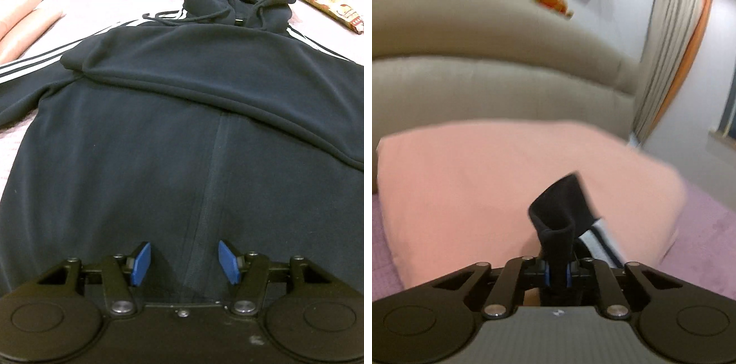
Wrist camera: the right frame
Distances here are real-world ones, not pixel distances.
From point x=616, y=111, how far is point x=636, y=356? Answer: Approx. 1279 mm
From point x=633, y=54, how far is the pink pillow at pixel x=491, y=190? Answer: Approx. 1710 mm
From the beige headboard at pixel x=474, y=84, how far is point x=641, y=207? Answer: Approx. 518 mm
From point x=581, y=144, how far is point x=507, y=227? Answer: Approx. 294 mm
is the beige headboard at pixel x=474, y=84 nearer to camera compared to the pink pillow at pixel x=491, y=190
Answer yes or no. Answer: No
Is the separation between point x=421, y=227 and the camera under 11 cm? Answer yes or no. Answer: No
